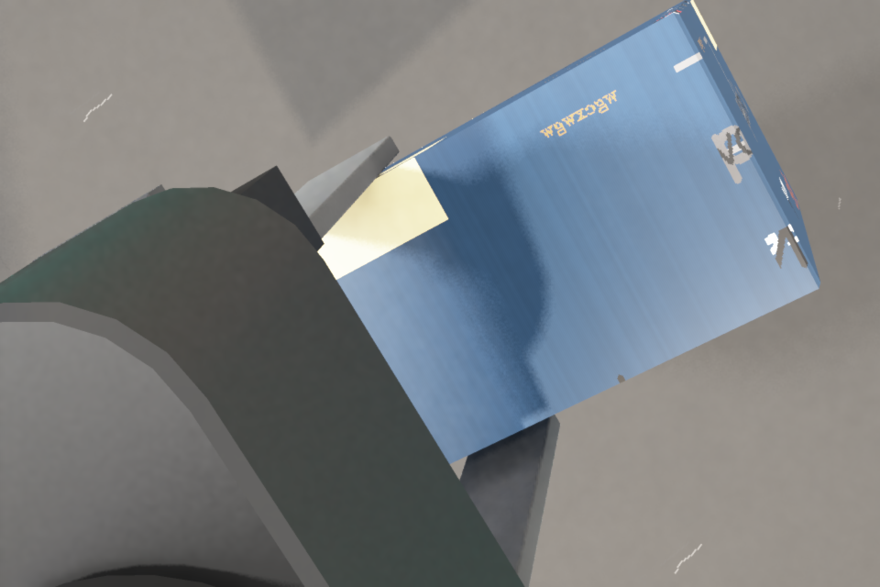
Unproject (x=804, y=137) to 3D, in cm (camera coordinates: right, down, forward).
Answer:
(14.5, -6.2, 53.7)

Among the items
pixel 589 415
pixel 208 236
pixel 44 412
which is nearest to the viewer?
pixel 44 412

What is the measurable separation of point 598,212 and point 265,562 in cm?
14.3

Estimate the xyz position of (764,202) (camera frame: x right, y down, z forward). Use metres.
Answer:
(0.062, -0.017, 0.257)

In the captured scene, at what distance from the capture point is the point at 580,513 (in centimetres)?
51.7

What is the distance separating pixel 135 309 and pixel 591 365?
14.9 centimetres

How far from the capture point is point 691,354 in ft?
1.73

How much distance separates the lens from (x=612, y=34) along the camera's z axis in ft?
1.77

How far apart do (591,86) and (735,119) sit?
2.8 cm

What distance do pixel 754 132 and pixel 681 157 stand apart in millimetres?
56

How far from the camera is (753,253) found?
0.26m

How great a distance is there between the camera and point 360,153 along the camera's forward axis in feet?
0.95

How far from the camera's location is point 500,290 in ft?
0.89

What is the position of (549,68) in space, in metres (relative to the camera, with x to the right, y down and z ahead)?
(0.044, -0.090, 0.537)

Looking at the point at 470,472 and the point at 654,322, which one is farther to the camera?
the point at 470,472

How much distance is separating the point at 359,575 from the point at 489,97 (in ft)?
1.33

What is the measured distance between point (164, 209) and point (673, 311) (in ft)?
0.42

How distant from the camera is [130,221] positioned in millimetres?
162

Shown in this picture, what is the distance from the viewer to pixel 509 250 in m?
0.27

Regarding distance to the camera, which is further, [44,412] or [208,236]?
[208,236]

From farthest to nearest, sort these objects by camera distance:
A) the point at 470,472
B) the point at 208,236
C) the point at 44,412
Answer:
the point at 470,472, the point at 208,236, the point at 44,412

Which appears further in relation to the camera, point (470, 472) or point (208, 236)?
point (470, 472)

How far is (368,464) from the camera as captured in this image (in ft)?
0.53
